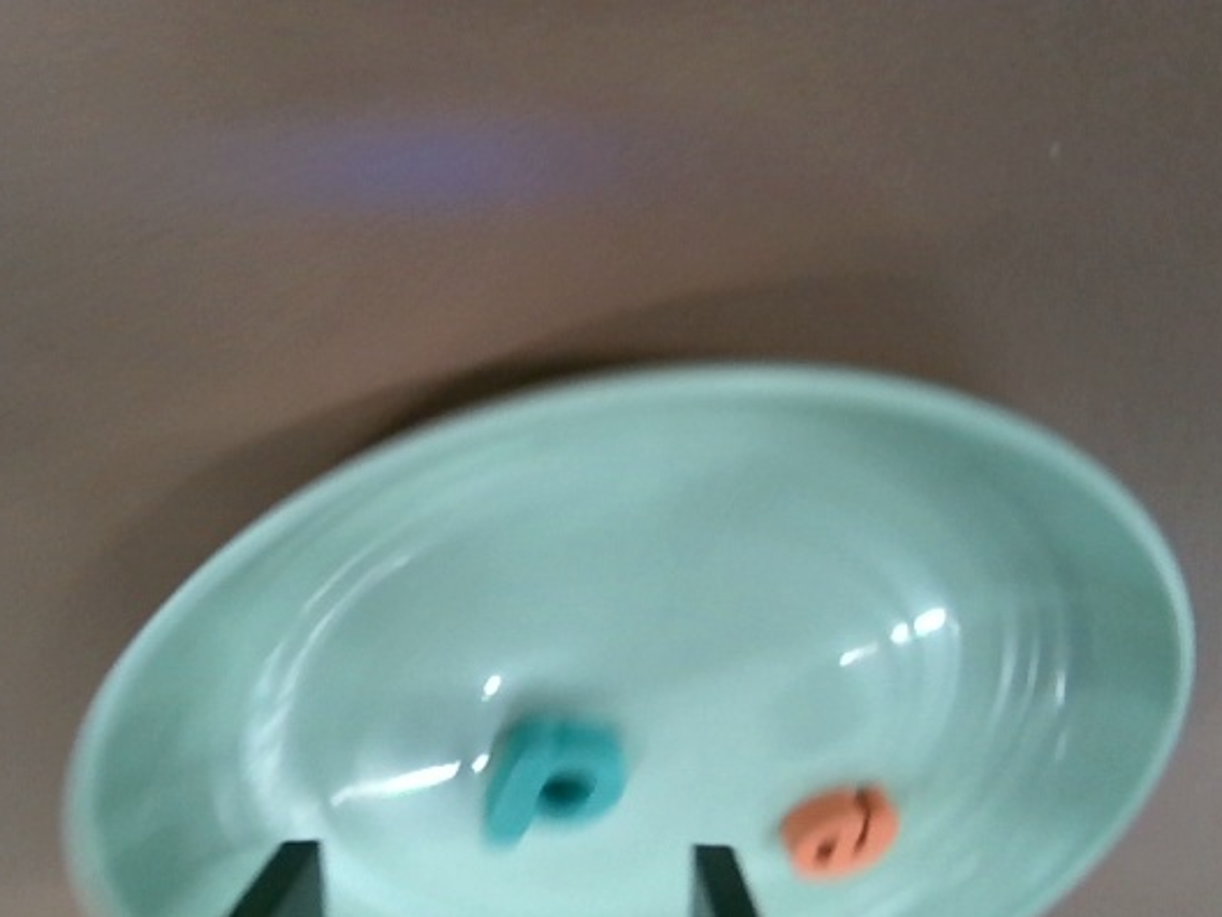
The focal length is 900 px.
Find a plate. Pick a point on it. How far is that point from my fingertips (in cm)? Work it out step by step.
Where the fingertips would meet: pixel (513, 885), depth: about 16.4 cm
Plate: pixel (811, 580), depth: about 15.8 cm
Forward = object depth - fingertip depth = 15.8 - 16.4 = -0.6 cm
Right of the fingertips: about 5.3 cm
Down from the fingertips: about -5.6 cm
Total distance = sqrt(forward^2 + right^2 + down^2) = sqrt((-0.6)^2 + 5.3^2 + (-5.6)^2) = 7.7 cm
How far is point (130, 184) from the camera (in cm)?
10.8
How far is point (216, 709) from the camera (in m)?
0.150
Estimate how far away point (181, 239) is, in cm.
11.3
